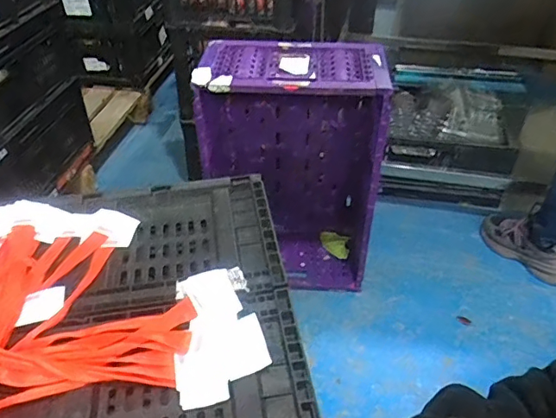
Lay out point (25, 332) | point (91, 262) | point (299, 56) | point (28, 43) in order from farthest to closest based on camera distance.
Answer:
point (28, 43) → point (299, 56) → point (91, 262) → point (25, 332)

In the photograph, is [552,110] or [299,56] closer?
[299,56]

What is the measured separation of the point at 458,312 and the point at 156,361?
1.024 metres

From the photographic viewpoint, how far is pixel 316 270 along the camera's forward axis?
1342mm

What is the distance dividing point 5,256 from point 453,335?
3.378 ft

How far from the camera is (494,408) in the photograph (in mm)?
348

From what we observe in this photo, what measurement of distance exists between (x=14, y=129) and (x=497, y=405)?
1210mm

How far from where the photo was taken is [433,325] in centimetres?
124.8

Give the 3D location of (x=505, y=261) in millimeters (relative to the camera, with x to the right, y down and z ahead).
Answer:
(640, 147, 1413)

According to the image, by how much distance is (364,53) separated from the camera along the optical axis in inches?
41.11

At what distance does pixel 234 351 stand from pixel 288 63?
2.425 feet

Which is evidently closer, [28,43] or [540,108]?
[28,43]

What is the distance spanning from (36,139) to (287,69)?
2.305 ft

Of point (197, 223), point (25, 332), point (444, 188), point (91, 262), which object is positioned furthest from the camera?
point (444, 188)

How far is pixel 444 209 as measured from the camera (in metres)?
1.610

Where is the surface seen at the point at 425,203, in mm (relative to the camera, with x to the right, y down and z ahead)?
(473, -18, 1613)

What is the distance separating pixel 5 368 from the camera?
16.68 inches

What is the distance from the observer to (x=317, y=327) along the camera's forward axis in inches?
48.78

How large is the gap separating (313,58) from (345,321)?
626 millimetres

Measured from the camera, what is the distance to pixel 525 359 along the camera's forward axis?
3.901ft

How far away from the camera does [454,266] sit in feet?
4.569

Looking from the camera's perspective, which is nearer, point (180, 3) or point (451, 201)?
point (180, 3)

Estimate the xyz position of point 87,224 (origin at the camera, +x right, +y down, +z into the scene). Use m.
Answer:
(-0.222, 0.019, 0.585)
